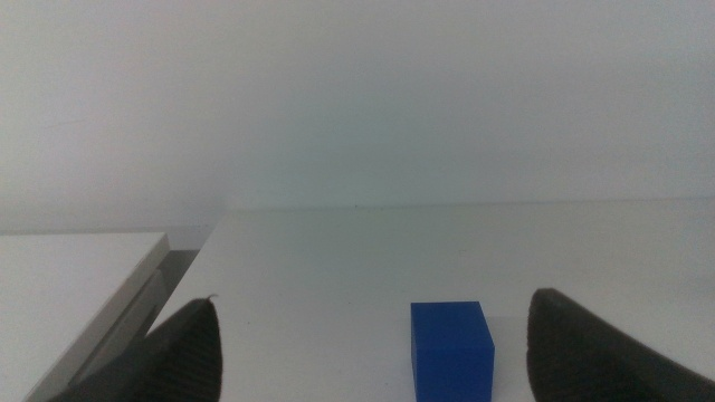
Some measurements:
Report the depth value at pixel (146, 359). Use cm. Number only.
8.9
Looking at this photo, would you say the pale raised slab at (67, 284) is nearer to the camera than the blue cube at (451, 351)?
nope
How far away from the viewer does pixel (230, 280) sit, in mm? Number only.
506
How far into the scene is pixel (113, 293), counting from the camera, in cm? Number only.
49.8
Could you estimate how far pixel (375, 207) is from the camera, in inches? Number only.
25.5
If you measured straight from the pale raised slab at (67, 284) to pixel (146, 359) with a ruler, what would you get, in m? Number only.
0.501
